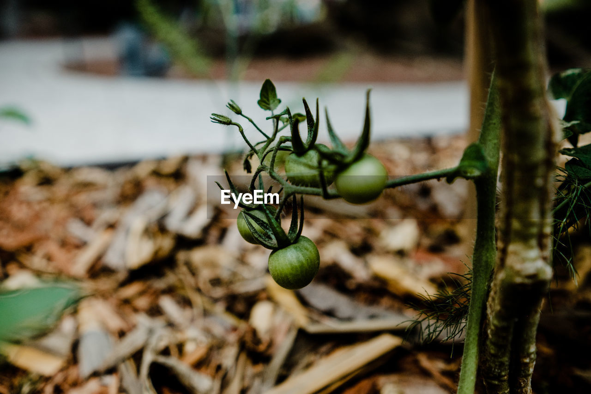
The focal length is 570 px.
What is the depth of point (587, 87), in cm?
33.0
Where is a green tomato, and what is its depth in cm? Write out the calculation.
Location: (362, 180)
Edges: (340, 195), (383, 166)
Size in pixels = √((383 - 340)² + (195 - 166)²) = 52 px
Actual size ≈ 2.0 cm
Depth = focal length · actual size / size in pixels = 570 · 2.0 / 52 = 21.9 cm
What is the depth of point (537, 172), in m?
0.21
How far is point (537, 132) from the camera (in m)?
0.21
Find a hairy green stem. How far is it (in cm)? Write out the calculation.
Location: (421, 177)
Edges: (386, 184), (457, 170)
Size in pixels = √((457 - 386)² + (184 - 170)²) = 72 px
Actual size ≈ 2.9 cm
Depth = focal length · actual size / size in pixels = 570 · 2.9 / 72 = 23.0 cm
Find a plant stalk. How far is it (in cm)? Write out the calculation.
Location: (483, 239)
Edges: (469, 393), (495, 78)
Size in pixels = √((495 - 469)² + (393 - 78)²) = 316 px
Actual size ≈ 14.1 cm
Depth = focal length · actual size / size in pixels = 570 · 14.1 / 316 = 25.4 cm
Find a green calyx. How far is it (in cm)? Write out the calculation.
Location: (273, 227)
Edges: (238, 227), (303, 225)
Size in pixels = √((303 - 238)² + (227 - 225)²) = 65 px
Actual size ≈ 2.8 cm
Depth = focal length · actual size / size in pixels = 570 · 2.8 / 65 = 24.6 cm
